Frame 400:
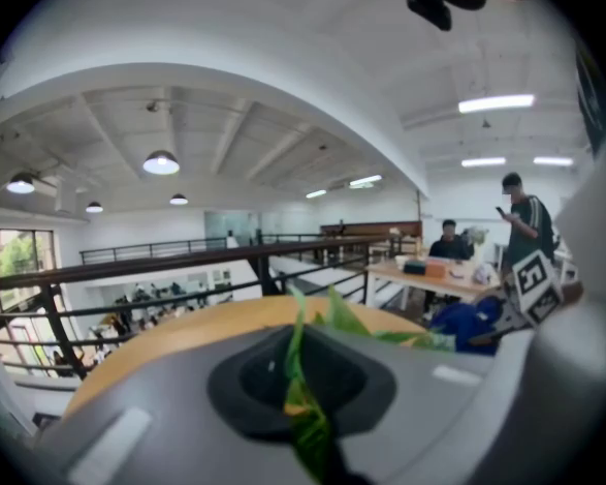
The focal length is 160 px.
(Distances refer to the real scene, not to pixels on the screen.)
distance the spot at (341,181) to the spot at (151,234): 7.7 metres
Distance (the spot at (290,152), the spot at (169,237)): 5.1 metres
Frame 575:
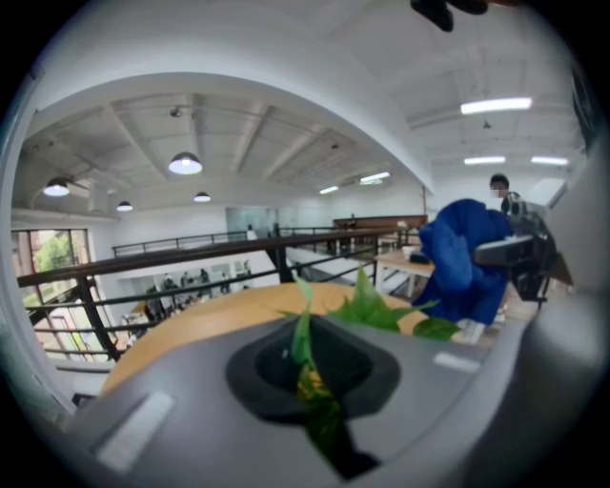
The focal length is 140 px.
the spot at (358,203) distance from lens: 6.6 metres
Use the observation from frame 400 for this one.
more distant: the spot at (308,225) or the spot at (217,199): the spot at (308,225)
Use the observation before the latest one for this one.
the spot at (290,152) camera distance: 4.4 metres
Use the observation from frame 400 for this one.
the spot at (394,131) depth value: 2.3 metres
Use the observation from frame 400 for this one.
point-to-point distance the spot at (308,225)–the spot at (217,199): 4.6 metres
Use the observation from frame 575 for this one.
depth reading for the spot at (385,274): 2.1 metres
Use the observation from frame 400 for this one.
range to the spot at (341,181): 6.4 metres
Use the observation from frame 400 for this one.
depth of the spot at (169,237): 4.5 metres
